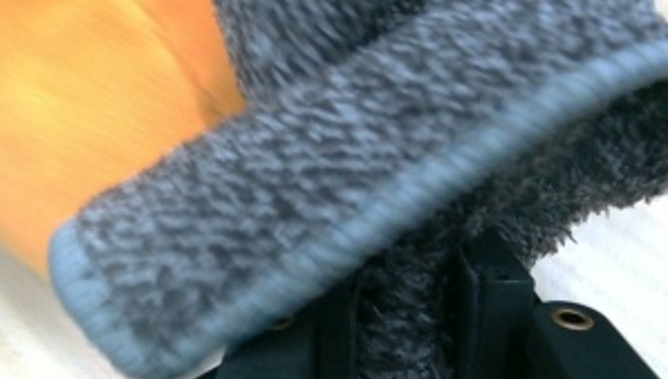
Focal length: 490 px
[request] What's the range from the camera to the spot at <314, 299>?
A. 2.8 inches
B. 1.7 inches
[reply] A
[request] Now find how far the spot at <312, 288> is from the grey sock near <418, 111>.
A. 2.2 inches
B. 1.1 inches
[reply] B
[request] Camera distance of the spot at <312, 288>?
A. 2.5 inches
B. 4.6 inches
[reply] A
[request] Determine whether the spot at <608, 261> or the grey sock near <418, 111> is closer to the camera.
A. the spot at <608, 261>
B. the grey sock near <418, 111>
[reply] B
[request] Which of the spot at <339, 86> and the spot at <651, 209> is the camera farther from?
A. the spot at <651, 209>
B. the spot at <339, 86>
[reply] A
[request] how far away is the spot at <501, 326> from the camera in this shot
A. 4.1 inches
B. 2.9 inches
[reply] B
